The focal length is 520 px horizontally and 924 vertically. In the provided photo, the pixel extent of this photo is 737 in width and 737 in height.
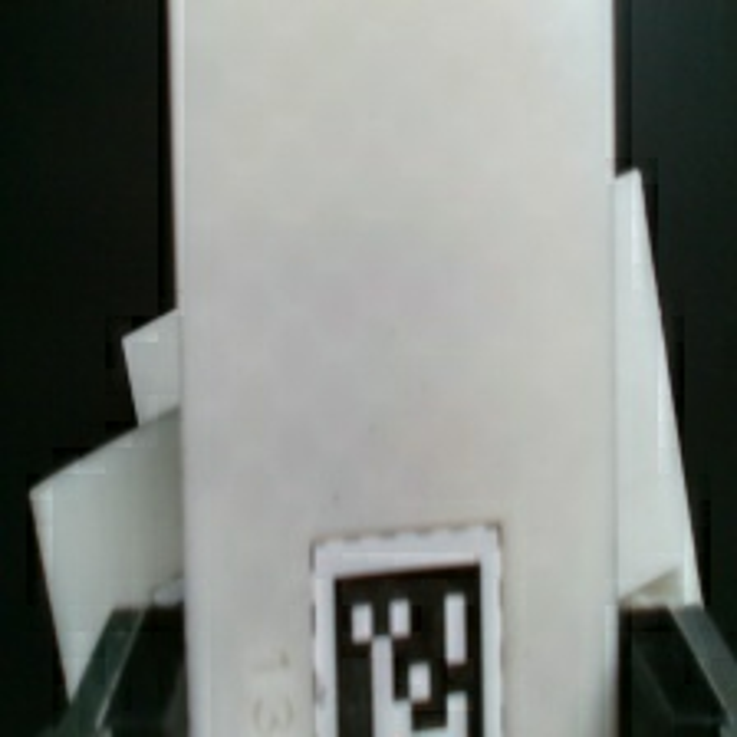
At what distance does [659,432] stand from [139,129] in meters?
0.210

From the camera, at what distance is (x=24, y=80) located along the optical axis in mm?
223

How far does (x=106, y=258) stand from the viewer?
227 mm

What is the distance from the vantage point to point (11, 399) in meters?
0.228

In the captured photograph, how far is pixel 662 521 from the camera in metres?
0.104

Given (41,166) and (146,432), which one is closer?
(146,432)

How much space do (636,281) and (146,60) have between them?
0.204m

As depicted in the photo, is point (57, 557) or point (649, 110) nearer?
point (57, 557)

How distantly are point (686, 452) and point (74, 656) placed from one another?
0.805ft

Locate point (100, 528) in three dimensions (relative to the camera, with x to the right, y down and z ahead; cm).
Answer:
(-5.1, 1.7, 9.8)

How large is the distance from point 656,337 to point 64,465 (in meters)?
0.232

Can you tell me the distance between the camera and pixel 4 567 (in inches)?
8.99

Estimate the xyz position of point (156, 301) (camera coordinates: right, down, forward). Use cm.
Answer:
(-9.5, -1.5, 22.9)

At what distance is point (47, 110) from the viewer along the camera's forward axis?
0.224 meters

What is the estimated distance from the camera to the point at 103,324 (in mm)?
229

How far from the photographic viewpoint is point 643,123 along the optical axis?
0.236 meters
